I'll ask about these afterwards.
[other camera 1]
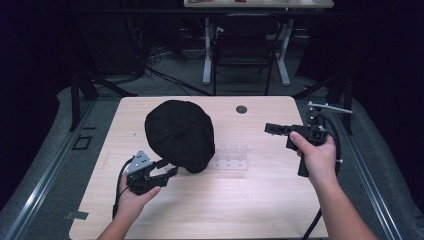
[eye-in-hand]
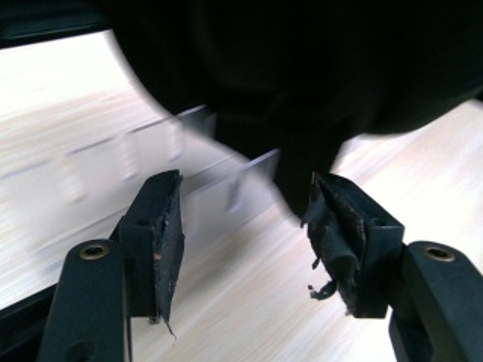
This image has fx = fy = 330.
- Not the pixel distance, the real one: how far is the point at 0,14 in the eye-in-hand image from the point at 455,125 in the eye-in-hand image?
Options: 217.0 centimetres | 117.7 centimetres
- 117.7 centimetres
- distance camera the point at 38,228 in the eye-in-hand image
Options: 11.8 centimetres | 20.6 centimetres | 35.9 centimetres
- 20.6 centimetres
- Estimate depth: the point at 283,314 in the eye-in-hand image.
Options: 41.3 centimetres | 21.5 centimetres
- 21.5 centimetres
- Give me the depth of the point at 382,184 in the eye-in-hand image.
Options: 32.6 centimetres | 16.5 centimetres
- 32.6 centimetres
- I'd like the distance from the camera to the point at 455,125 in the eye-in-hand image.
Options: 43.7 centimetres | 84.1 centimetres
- 43.7 centimetres
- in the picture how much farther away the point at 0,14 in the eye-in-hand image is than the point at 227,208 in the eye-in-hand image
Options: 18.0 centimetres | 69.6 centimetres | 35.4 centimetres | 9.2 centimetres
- 69.6 centimetres
